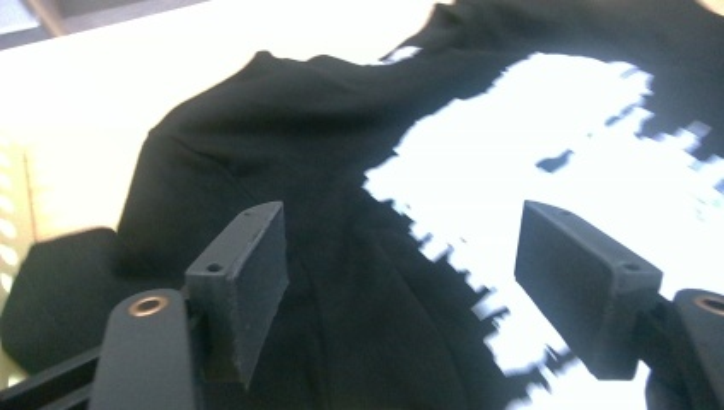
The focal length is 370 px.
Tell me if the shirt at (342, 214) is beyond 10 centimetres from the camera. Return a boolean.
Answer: true
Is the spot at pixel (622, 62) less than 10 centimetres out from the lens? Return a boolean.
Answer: false
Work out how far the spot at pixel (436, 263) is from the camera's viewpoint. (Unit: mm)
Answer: 187 millimetres.
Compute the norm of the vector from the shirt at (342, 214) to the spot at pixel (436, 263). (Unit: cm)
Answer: Approximately 5.5 centimetres.
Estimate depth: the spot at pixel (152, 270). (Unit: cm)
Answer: 17.4 centimetres or so.
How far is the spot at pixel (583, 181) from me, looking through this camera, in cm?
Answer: Approximately 21.6 centimetres.
